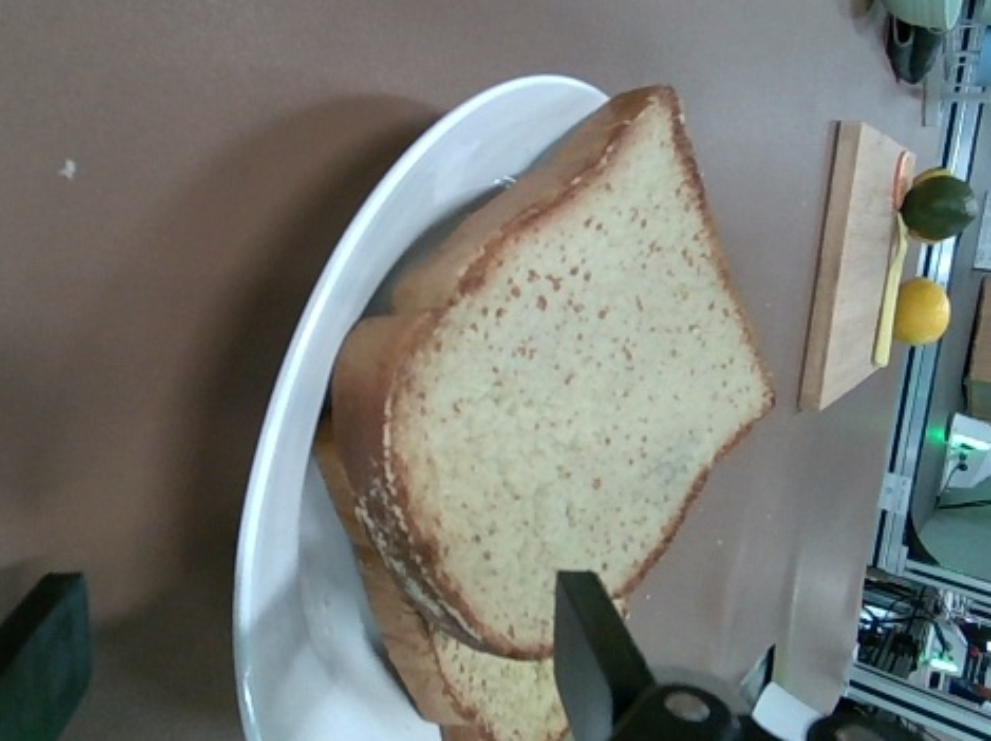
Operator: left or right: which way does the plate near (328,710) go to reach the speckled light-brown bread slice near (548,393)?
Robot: Right.
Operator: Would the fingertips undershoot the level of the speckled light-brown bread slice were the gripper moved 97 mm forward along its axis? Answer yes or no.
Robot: No.
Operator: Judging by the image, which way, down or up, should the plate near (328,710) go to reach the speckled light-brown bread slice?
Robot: Up.
